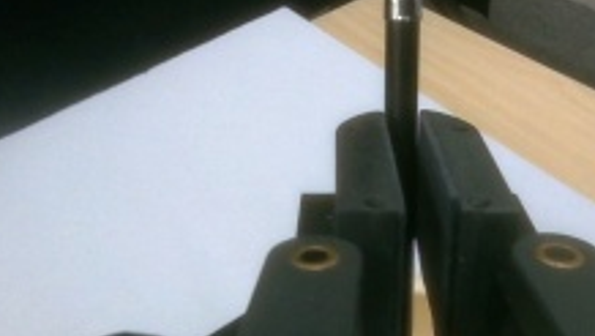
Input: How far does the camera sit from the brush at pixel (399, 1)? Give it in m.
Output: The camera is 0.088 m from the brush at pixel (399, 1).
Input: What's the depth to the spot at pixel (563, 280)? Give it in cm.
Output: Roughly 6.3 cm from the viewpoint.
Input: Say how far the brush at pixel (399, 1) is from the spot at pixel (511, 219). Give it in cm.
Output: Straight line: 3.7 cm.
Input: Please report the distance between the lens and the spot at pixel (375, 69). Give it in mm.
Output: Close to 399 mm.
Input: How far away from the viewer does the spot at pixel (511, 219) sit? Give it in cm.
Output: The camera is 7.4 cm from the spot at pixel (511, 219).
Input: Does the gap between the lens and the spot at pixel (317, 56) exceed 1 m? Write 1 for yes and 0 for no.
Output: 0
